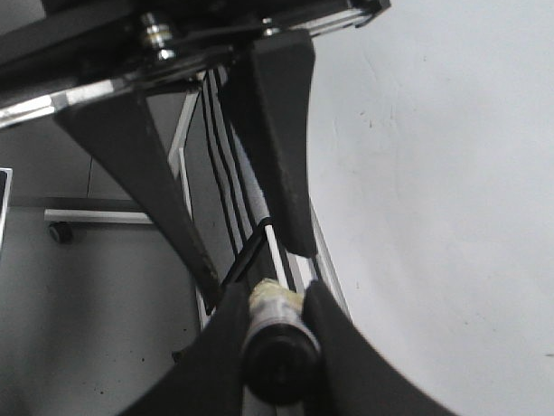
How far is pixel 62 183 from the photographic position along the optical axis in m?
1.149

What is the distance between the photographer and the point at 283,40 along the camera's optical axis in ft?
0.426

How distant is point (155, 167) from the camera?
0.122m

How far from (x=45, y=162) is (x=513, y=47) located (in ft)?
3.499

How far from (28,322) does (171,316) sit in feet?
1.104

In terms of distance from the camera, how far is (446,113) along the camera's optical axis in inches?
12.06

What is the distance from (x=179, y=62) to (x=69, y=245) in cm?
123.6

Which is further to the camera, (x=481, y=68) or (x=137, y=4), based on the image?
(x=481, y=68)

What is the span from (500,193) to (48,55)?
0.248 meters

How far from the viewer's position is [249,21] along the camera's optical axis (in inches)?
5.20

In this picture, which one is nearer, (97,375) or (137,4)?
(137,4)

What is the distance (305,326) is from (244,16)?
0.094 meters

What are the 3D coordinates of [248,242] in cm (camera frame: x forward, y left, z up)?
(61.4, 3.9, -4.8)

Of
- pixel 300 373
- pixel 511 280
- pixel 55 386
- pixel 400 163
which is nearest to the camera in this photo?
pixel 300 373

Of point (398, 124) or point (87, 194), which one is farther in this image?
point (87, 194)

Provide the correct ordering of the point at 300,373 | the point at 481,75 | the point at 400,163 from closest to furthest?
the point at 300,373 < the point at 481,75 < the point at 400,163

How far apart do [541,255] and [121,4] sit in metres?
0.238

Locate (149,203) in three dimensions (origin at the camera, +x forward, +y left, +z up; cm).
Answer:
(12.4, 3.6, 0.1)

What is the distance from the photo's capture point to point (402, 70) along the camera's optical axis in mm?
348

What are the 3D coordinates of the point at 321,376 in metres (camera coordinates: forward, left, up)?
(0.079, -0.008, -0.030)

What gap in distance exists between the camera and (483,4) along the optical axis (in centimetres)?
28.2

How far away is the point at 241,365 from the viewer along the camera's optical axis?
0.264 ft

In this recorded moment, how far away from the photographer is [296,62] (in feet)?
0.438
